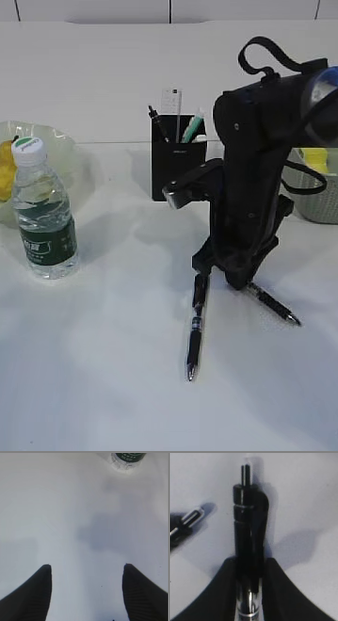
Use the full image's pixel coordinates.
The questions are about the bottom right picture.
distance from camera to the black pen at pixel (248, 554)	10.9 centimeters
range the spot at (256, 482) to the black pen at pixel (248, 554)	3.4 centimeters
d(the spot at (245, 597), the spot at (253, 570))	1.6 centimeters
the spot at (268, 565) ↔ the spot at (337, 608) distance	5.7 centimeters
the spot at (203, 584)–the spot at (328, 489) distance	8.0 centimeters
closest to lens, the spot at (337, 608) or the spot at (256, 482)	the spot at (256, 482)
